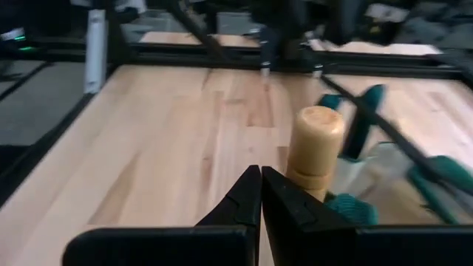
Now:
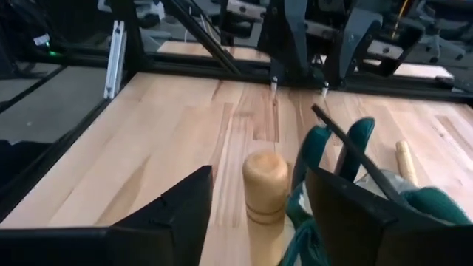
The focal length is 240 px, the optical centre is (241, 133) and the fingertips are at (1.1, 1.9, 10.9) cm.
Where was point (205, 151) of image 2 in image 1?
[198, 140]
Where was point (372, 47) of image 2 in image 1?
[371, 11]
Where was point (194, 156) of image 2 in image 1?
[187, 147]
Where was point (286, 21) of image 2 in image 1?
out of view
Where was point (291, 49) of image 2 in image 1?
[287, 11]
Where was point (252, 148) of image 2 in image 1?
[247, 135]
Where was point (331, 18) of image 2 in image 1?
out of view
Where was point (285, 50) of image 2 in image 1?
[280, 13]
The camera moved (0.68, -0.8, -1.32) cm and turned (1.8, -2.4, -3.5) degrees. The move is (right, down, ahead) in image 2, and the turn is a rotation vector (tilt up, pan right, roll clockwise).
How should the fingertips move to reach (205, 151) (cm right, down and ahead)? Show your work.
Match in image 1: (198, 140)
Lens distortion: small
With the camera's turn undone = (198, 140) rotated by (-1.8, 2.4, 3.5) degrees = (208, 145)
Parallax in y = 145 - 151 = -6 px, too small to triangulate
Estimated depth ≈ 36.7 cm
Right of the camera = (x - centre x) * depth / focal length = (205 - 241) * 36.7 / 240 = -5.5 cm
Down from the camera = (y - centre y) * depth / focal length = (151 - 133) * 36.7 / 240 = 2.8 cm
From the fingertips = (right, down, depth) - fingertips = (-5.5, 2.8, 36.7) - (1.1, 1.9, 10.9) = (-6.6, 0.9, 25.8) cm
Between the fingers? no
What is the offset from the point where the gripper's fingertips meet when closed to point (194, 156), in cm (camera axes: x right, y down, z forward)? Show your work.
Match in image 1: (187, 147)
Lens distortion: small
With the camera's turn undone = (187, 147) rotated by (-1.8, 2.4, 3.5) degrees = (196, 151)
Parallax in y = 151 - 156 = -5 px, too small to triangulate
Estimated depth ≈ 35.8 cm
Right of the camera = (x - centre x) * depth / focal length = (194 - 241) * 35.8 / 240 = -7.0 cm
Down from the camera = (y - centre y) * depth / focal length = (156 - 133) * 35.8 / 240 = 3.4 cm
From the fingertips = (right, down, depth) - fingertips = (-7.0, 3.4, 35.8) - (1.1, 1.9, 10.9) = (-8.1, 1.5, 24.9) cm
Between the fingers? no
